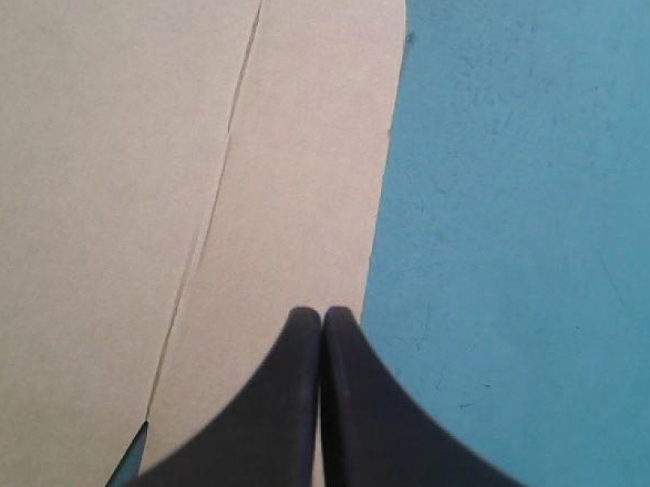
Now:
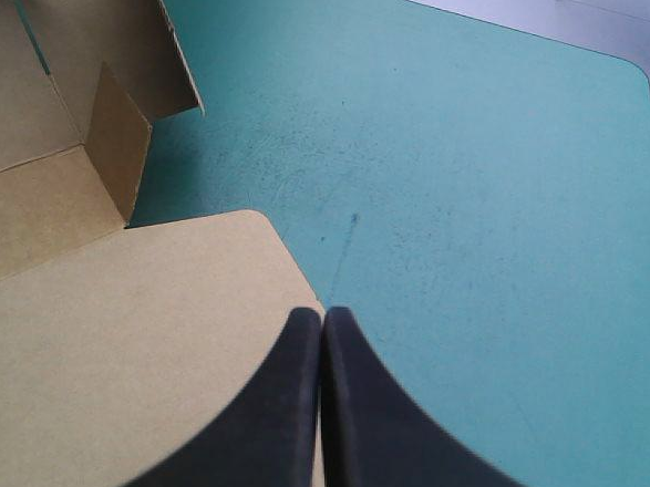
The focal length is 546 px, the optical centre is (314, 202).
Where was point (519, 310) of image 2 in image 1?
[614, 152]
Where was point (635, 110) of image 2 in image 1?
out of view
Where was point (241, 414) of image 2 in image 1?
on the gripper
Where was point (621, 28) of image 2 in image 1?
out of view
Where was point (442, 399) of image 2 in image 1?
[512, 258]
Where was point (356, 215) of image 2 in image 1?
[412, 34]
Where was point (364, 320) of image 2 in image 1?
[420, 167]
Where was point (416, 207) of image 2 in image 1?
[490, 22]
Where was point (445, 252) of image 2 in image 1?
[525, 81]
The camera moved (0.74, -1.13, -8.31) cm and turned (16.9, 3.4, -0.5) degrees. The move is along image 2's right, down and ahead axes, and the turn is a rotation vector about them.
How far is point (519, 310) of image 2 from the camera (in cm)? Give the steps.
Match in image 1: (614, 152)
Lens distortion: small
With the camera's turn undone = (614, 152) rotated by (-16.9, -3.4, 0.5) degrees = (577, 316)
Disparity in x = 577 - 519 = 58 px
Pixels from centre = 577 - 314 = 263 px
Depth = (focal length * move right - pixels from centre * move ahead) / disparity = (546 * 0.74 - 263 * (-8.31)) / 58 = (404.04 - (-2185.53)) / 58 = 2589.57 / 58 = 44.6 cm
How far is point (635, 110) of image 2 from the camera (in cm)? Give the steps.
Match in image 1: out of view, so can't triangulate
Depth ~ 64.0 cm
